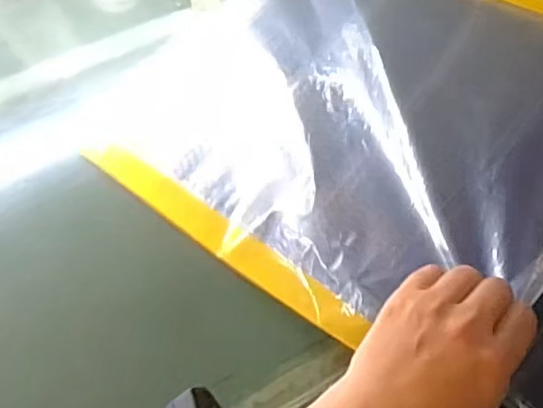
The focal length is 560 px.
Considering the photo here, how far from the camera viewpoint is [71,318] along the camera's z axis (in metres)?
0.50

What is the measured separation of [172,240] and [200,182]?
0.06 metres

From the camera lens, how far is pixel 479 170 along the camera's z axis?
1.329 ft

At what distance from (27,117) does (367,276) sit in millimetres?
384

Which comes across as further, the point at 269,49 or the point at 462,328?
the point at 269,49

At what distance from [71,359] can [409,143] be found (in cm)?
30.3

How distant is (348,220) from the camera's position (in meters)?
0.43

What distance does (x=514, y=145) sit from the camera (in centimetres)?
40.4

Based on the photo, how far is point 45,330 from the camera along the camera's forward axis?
1.627ft

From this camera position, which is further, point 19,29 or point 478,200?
point 19,29

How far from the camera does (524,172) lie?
1.272 ft

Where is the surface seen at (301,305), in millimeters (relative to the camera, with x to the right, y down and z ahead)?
(25, 72, 429)

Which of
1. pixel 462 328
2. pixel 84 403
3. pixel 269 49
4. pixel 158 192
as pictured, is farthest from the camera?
pixel 269 49

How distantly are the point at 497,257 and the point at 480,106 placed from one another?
144mm

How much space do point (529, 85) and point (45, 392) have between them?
440 millimetres

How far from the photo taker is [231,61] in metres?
0.60

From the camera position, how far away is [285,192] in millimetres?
477

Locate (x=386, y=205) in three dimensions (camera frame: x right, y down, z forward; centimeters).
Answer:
(8.8, 0.1, 42.5)

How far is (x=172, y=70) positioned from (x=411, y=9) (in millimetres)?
255

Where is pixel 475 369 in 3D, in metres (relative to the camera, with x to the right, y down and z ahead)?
(0.100, 0.081, 0.274)

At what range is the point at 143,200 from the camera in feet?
1.74

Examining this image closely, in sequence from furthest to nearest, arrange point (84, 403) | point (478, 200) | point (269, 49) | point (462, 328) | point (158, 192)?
1. point (269, 49)
2. point (158, 192)
3. point (84, 403)
4. point (478, 200)
5. point (462, 328)

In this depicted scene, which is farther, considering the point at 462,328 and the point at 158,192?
the point at 158,192
